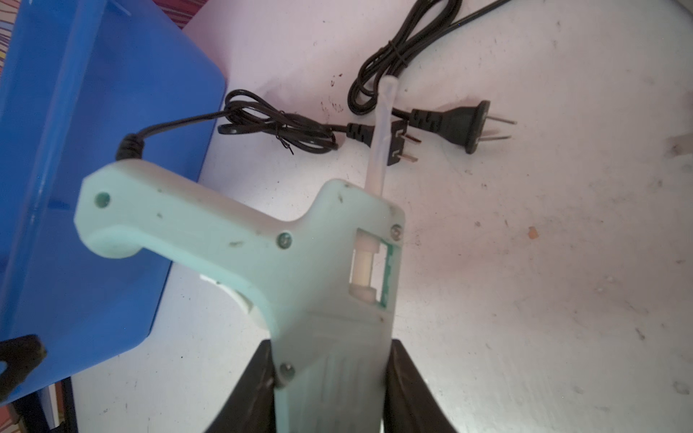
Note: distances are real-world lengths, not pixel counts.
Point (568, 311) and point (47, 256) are 0.358m apart.
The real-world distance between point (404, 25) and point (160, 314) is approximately 0.381m.
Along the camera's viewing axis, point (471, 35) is 0.164m out.
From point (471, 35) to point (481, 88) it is 0.038m.
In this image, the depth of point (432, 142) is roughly 0.167m.
